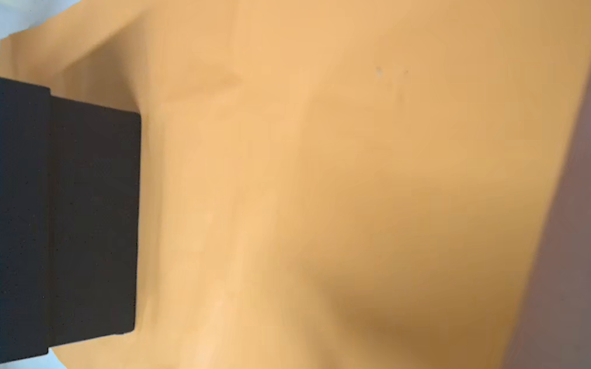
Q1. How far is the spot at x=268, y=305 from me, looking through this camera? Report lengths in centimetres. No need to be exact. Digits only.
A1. 14

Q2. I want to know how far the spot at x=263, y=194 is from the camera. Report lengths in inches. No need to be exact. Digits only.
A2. 6

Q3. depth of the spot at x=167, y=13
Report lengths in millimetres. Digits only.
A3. 204

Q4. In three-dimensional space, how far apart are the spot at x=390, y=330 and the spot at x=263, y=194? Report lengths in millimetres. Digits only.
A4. 61

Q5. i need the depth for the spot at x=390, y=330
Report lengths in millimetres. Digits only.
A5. 115

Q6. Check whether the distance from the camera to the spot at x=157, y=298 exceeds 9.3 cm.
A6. Yes

